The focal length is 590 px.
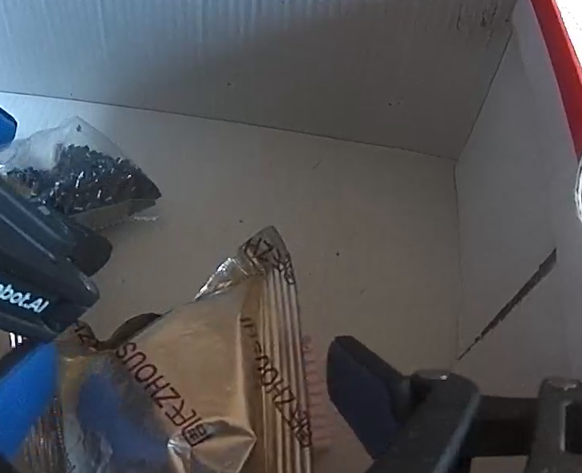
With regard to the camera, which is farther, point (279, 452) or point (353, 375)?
point (279, 452)

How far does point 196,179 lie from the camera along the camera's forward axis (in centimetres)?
24.9

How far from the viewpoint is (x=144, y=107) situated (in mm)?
266

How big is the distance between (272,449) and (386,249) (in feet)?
0.39

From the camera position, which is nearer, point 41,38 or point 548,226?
point 548,226

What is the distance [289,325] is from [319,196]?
94 mm

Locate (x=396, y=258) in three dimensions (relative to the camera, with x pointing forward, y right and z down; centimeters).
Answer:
(24.0, 4.3, 0.9)

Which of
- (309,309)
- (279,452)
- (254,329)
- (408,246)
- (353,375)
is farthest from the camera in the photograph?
(408,246)

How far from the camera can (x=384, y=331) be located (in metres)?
0.22

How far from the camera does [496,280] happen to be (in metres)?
0.19

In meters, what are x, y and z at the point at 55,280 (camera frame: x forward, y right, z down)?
(0.123, -0.051, 0.010)

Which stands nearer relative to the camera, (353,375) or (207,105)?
(353,375)

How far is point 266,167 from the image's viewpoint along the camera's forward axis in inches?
10.14

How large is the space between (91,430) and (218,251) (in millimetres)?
100

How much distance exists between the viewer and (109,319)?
0.21 metres

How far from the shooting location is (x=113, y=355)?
6.23 inches

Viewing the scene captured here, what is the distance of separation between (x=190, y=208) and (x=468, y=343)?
121mm

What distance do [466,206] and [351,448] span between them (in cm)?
11.2

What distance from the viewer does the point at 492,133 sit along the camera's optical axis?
0.22m

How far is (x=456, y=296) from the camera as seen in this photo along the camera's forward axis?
23.2 cm

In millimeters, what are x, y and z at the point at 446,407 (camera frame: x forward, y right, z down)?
(86, 24, 26)

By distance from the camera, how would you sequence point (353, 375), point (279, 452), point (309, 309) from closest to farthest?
point (353, 375)
point (279, 452)
point (309, 309)

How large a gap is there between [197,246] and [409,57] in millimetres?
113
